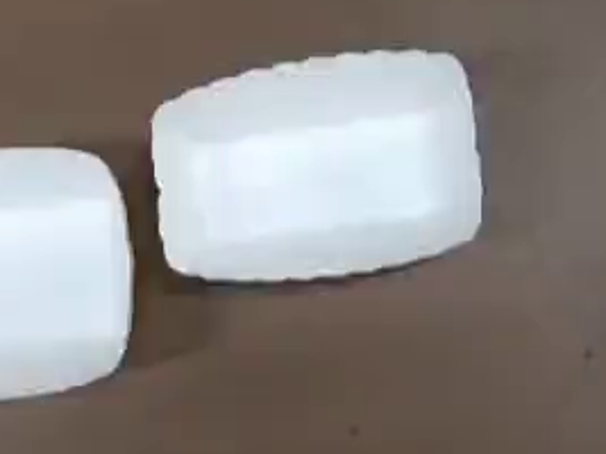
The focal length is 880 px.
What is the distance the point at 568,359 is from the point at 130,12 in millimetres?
252

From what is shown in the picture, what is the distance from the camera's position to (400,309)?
398 mm

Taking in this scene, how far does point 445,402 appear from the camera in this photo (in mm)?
392

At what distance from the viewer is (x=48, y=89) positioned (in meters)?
0.424

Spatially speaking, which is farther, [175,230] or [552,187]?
[552,187]

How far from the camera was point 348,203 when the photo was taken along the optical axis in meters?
0.363

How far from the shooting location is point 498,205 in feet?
1.300

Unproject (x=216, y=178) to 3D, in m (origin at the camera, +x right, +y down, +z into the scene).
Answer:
(-0.036, -0.020, 0.365)

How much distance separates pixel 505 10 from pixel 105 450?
26.8 centimetres

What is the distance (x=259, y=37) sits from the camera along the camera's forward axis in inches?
16.28

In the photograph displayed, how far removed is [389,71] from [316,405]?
5.86 inches

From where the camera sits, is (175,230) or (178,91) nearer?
(175,230)

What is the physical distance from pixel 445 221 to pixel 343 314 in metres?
0.069

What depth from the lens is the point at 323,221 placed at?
36.4 cm

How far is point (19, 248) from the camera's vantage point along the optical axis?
375 mm

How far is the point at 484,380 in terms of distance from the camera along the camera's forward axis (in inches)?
15.39

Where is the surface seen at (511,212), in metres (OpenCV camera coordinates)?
(0.087, -0.005, 0.395)

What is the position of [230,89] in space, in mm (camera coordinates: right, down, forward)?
(-31, -57, 370)

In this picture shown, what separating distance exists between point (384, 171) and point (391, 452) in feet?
0.415

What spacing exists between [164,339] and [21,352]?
69 mm
